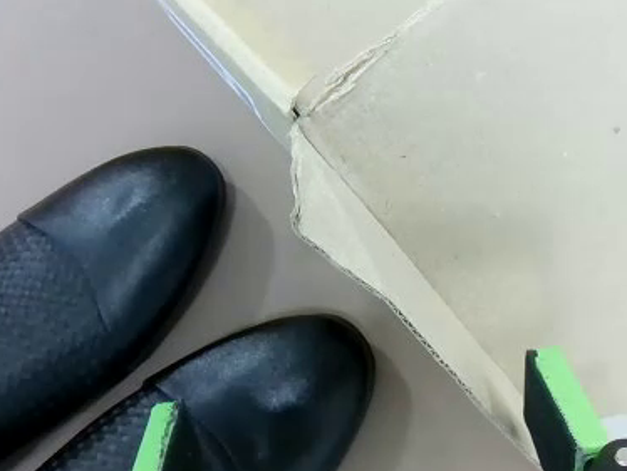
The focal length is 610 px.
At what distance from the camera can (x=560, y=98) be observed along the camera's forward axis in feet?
0.459

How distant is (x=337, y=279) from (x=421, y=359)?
1.88 inches

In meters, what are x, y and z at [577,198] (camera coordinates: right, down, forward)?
(0.071, -0.010, 0.153)

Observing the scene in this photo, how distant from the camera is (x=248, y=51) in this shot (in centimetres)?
13.5

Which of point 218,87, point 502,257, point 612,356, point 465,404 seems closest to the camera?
point 502,257

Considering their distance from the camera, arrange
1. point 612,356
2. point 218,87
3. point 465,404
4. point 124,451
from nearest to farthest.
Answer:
1. point 612,356
2. point 124,451
3. point 465,404
4. point 218,87

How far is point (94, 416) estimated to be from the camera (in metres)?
0.242

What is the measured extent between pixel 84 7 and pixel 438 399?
251 mm

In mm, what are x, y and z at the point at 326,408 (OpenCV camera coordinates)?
(5, 63, 217)

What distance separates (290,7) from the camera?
10.27 inches

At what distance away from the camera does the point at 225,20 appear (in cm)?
13.8

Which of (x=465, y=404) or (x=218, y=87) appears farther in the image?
(x=218, y=87)

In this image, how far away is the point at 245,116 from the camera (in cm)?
26.2

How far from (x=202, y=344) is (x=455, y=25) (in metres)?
0.178

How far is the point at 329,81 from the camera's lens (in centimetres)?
13.1

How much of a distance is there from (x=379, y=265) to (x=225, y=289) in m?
0.140

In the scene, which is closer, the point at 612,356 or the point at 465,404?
the point at 612,356

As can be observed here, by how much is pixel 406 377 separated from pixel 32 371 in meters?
0.147

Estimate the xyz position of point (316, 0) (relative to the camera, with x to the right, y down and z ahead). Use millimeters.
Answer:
(2, -105, 259)

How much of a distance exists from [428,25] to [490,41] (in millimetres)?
16

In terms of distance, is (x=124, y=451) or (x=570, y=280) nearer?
(x=570, y=280)

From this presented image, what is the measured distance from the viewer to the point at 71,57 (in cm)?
27.8

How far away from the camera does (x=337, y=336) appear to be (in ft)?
0.735
